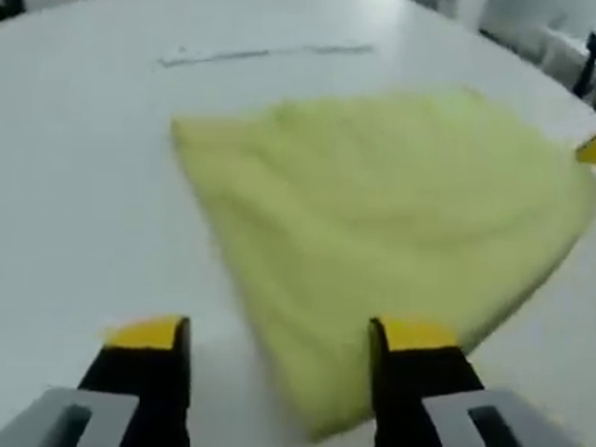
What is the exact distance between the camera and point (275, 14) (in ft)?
1.545

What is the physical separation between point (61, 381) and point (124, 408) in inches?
3.16

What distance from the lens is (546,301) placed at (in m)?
0.165

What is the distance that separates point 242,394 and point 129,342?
54 mm

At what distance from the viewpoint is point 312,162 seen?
0.217 m

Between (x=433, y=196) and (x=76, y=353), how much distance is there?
0.737 feet

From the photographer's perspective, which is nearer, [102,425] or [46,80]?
[102,425]

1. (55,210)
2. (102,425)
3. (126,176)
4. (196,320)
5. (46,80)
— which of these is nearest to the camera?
(102,425)

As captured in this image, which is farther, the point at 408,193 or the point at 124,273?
the point at 408,193

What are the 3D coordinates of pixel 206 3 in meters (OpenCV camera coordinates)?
(-0.167, -0.402, 0.501)

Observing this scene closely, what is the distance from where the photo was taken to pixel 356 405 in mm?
123

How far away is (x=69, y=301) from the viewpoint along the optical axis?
0.430 feet

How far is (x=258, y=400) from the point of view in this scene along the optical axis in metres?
0.121

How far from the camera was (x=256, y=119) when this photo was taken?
0.801 ft

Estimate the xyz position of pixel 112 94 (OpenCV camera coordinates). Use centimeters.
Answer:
(-17.2, -11.5, 25.6)

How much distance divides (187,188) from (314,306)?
0.103m

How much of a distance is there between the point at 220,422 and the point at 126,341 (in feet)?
0.171

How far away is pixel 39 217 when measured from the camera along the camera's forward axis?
15.8 centimetres

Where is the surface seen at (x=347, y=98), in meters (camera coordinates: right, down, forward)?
(0.047, -0.114, 0.289)

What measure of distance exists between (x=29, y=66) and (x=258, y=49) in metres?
0.316

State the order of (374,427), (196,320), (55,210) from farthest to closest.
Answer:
(55,210), (196,320), (374,427)

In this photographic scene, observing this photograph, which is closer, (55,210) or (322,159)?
(55,210)

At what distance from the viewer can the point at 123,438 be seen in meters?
0.051
